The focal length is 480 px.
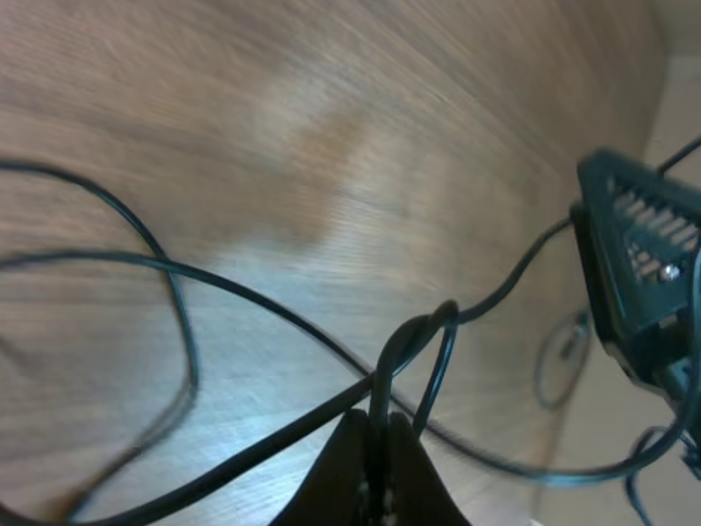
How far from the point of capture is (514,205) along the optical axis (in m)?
0.45

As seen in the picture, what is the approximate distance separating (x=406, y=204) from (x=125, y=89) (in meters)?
0.19

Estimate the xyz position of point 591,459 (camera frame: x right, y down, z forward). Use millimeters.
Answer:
(384, 314, 739)

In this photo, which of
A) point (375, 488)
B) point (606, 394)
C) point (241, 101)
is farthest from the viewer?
point (606, 394)

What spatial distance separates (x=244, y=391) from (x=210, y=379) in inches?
0.97

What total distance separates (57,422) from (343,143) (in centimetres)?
18.9

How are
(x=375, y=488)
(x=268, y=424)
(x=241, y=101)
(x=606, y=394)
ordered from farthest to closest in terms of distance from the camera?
(x=606, y=394) → (x=268, y=424) → (x=241, y=101) → (x=375, y=488)

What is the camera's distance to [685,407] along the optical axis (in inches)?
6.78

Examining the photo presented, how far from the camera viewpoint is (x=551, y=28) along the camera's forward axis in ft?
1.35

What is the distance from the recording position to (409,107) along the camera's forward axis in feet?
1.00

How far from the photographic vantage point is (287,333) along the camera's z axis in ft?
0.92

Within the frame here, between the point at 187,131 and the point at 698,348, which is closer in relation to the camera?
the point at 698,348

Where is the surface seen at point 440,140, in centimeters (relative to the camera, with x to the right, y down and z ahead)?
(6.4, -8.7, 33.8)

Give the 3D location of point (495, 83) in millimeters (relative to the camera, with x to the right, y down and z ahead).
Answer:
(113, -140, 370)

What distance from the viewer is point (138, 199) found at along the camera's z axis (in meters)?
0.20

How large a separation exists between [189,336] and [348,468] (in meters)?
0.18

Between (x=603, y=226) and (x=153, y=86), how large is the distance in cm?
19.1

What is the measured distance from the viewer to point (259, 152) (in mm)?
236

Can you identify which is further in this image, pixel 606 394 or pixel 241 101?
pixel 606 394

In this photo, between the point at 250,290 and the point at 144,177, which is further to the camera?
the point at 250,290

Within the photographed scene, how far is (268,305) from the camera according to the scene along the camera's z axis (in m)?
0.26

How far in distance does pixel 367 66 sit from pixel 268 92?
7.0 cm

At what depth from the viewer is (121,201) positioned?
19.7 cm
